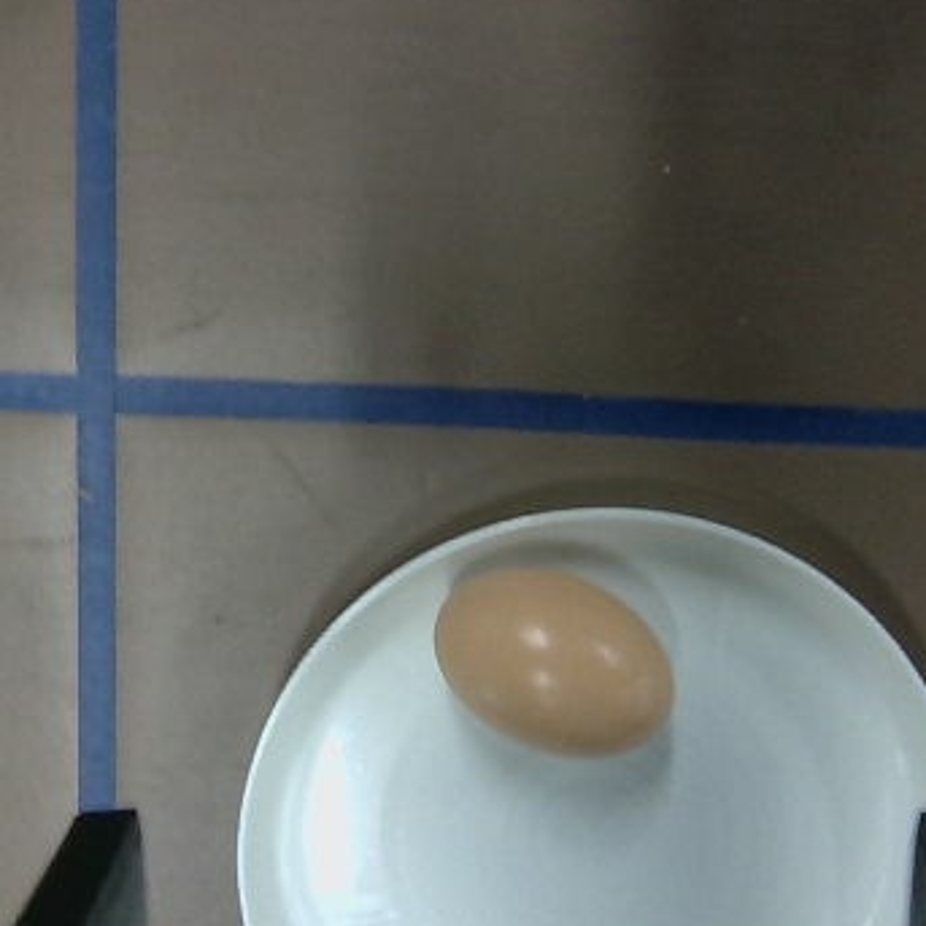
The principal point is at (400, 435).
### What is the position of the egg expressed in the camera frame? Axes: x right, y down, z forward. Answer in inches.
(1.4, 2.0, 11.3)

